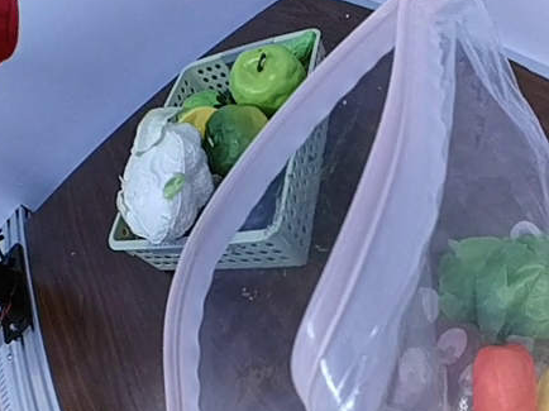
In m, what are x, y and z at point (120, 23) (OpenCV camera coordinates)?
(-0.284, -0.325, 0.698)

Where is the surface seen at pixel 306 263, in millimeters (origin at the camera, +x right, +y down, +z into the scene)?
(31, 57, 416)

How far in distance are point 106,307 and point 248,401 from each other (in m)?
0.242

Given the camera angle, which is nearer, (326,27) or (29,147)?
(326,27)

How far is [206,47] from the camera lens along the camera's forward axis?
810 mm

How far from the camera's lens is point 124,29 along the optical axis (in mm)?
709

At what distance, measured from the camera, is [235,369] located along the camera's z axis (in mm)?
389

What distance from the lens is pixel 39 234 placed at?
68.8 centimetres

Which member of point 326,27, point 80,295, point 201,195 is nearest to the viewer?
point 201,195

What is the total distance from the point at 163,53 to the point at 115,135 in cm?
18.1

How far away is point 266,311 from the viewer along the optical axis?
1.340ft

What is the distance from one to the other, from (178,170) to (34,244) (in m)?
0.478

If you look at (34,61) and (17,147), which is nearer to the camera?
(34,61)

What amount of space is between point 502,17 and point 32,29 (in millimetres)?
723

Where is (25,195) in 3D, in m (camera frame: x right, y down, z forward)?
(-0.500, -0.024, 0.766)

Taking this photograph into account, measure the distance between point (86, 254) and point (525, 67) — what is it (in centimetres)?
63.7

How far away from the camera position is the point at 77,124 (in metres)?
0.750

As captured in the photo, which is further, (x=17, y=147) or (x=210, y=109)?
(x=17, y=147)

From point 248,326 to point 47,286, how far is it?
377mm

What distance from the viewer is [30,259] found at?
0.660m

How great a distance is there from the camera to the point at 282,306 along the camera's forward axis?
0.402 m

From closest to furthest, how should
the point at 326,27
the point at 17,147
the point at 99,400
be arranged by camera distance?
the point at 99,400
the point at 326,27
the point at 17,147

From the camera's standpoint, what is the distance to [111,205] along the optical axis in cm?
62.4
